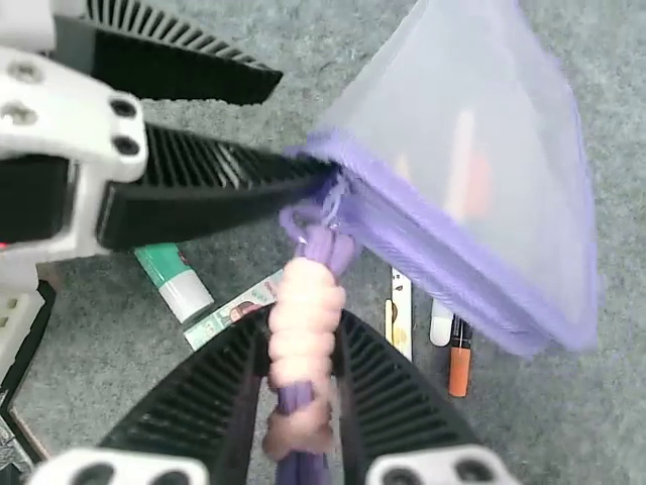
[INFO] depth of point column 446, row 354: 25.4 cm.
[INFO] nearest to cam (point column 124, row 21|point column 344, row 24): Point column 124, row 21.
[INFO] point column 125, row 69 distance from viewpoint: 12.9 cm.
